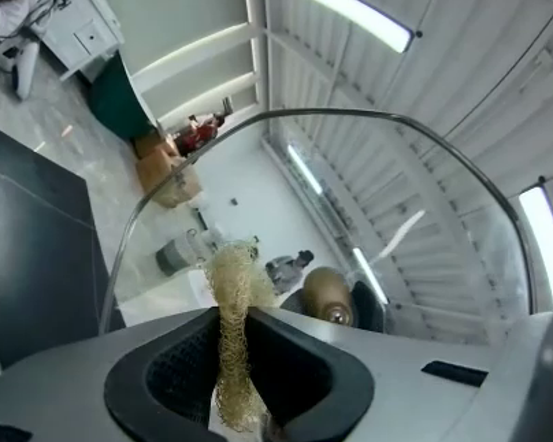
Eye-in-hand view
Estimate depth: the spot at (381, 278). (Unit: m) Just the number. 3.81
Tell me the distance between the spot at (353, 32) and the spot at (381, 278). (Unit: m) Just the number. 3.82
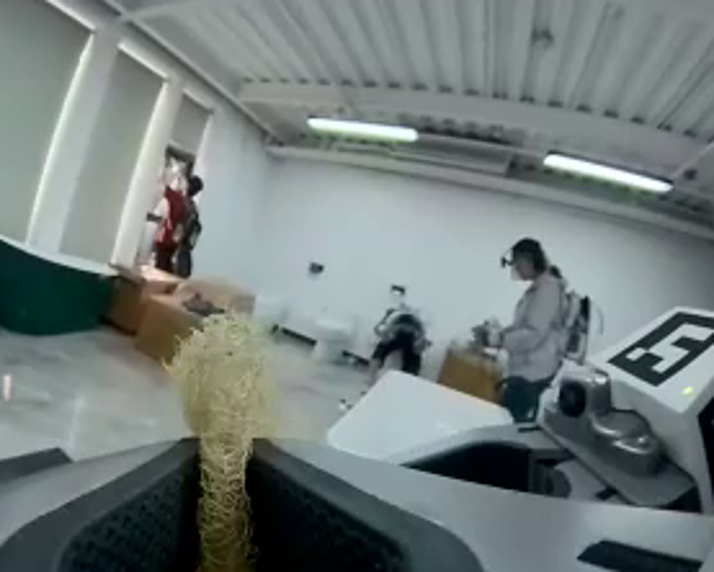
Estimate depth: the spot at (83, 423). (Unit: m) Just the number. 1.48
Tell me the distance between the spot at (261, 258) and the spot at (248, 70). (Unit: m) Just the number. 2.37
